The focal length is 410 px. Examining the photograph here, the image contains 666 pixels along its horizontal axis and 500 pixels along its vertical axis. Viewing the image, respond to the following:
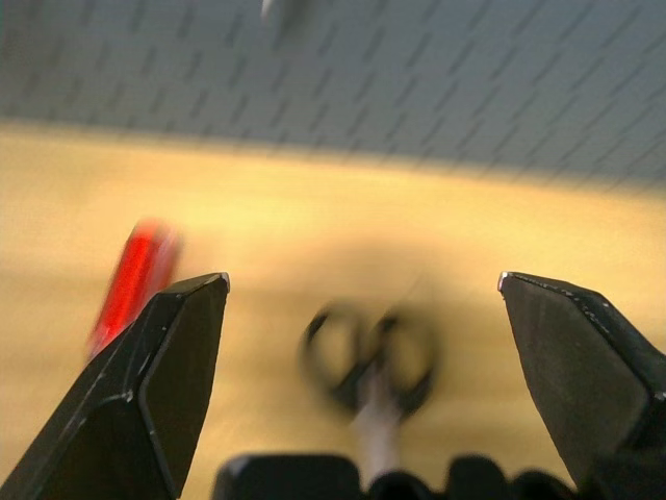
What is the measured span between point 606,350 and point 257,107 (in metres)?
0.278

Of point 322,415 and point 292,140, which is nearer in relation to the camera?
point 322,415

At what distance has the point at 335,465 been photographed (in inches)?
2.11

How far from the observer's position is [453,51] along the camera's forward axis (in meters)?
0.260

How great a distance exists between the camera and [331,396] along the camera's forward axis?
189 millimetres

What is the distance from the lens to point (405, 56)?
26.4cm

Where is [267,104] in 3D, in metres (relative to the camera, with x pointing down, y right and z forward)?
(-0.106, -0.047, 0.295)

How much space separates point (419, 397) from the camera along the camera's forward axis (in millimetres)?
190

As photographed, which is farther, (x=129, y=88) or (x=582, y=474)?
(x=129, y=88)

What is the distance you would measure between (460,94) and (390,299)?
0.158 meters

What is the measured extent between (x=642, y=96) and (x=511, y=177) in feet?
0.332

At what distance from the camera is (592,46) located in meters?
0.254

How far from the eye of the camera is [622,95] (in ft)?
0.922

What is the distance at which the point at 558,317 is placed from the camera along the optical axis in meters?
0.081

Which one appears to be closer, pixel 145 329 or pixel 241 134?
pixel 145 329

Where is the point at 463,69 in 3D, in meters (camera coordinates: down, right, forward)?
(-0.121, 0.086, 0.270)

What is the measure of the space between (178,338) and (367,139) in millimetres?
267

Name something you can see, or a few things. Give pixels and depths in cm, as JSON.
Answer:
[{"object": "screwdriver", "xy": [135, 283], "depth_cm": 19.3}]
